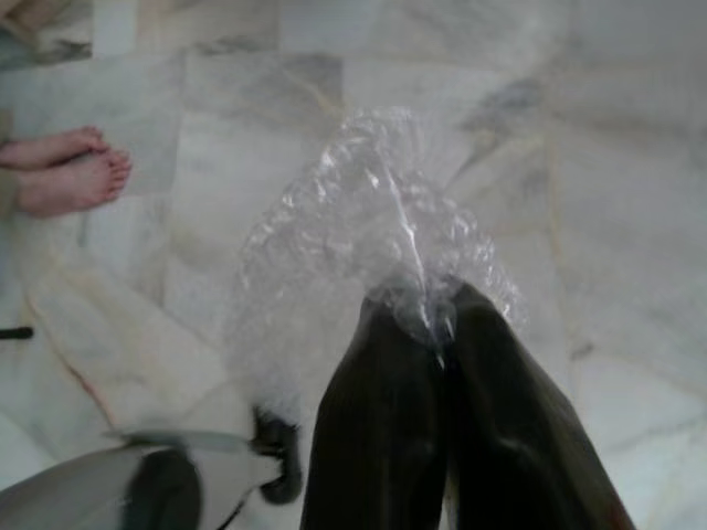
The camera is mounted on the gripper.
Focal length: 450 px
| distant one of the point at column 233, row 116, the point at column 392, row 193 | the point at column 233, row 116 |
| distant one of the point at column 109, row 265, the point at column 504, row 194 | the point at column 109, row 265 |
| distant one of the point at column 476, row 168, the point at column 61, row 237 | the point at column 61, row 237 |
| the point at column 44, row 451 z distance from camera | 79.9 centimeters |
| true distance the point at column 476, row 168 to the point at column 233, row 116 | 46.3 centimeters |
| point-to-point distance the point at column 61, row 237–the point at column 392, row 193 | 98.0 centimeters |
